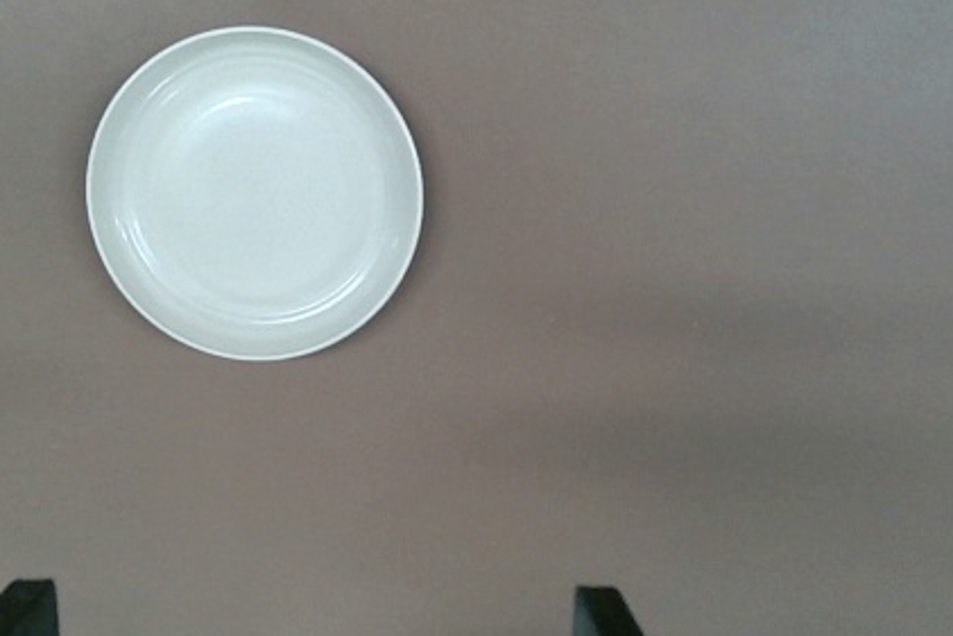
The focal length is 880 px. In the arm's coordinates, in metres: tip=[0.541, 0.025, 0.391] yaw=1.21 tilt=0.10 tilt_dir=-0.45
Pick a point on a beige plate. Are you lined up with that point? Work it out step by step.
Beige plate: at (254, 195)
Spot straight below the gripper: (363, 249)
Error right in the picture ≈ -0.067 m
Error up in the picture ≈ 0.033 m
Picture right, in the arm's axes = (cos(yaw), sin(yaw)) = (cos(1.21), sin(1.21)) = (0.353, 0.936)
Picture up, in the arm's axes = (-sin(yaw), cos(yaw)) = (-0.936, 0.353)
Move = error right × picture right + error up × picture up = -0.067 × (0.353, 0.936) + 0.033 × (-0.936, 0.353) = (-0.055, -0.051) m
Goal = tip + move = (0.541, 0.025) + (-0.055, -0.051) = (0.486, -0.026) m
Length of the move = √((-0.055)² + (-0.051)²) = 0.075 m
Lined up (within 0.02 m)? 0.075 ≥ 0.02, so no
